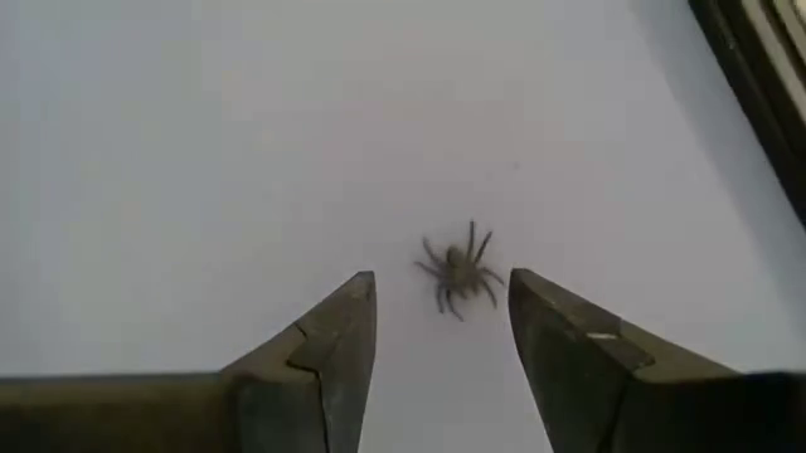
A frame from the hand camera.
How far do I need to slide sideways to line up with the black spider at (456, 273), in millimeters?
10 mm right
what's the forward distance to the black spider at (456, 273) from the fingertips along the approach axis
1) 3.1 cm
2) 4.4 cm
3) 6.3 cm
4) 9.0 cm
2
